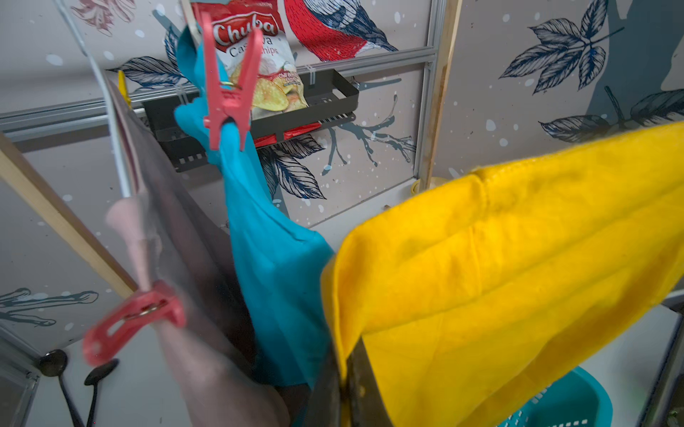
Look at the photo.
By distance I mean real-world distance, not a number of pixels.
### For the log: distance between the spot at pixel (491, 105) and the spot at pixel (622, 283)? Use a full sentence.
The segment joining the spot at pixel (491, 105) and the spot at pixel (622, 283) has a length of 68.8 cm.

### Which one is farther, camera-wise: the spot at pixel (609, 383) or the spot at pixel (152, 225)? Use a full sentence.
Of the spot at pixel (609, 383) and the spot at pixel (152, 225), the one sitting further away is the spot at pixel (609, 383).

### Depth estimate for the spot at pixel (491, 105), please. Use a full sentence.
The spot at pixel (491, 105) is at a depth of 70.7 cm.

